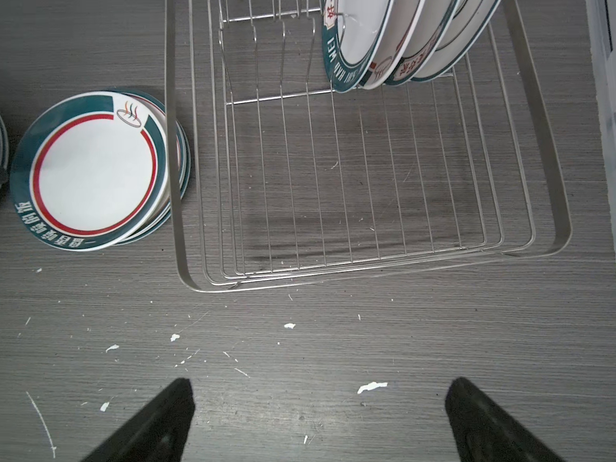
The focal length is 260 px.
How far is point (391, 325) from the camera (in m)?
0.30
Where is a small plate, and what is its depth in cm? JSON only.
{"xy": [356, 20], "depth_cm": 22.2}
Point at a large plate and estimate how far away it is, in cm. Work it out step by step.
Position in the image: (90, 168)
Edge pixels: (82, 94), (94, 249)
Size in pixels = sqrt((94 - 82)^2 + (249 - 94)^2) = 155 px
Physical size ≈ 18.2 cm
Distance = focal length * physical size / size in pixels = 260 * 18.2 / 155 = 30.5 cm
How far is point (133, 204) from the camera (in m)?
0.30
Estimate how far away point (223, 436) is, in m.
0.30
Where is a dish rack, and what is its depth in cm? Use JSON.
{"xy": [408, 178], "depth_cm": 32.7}
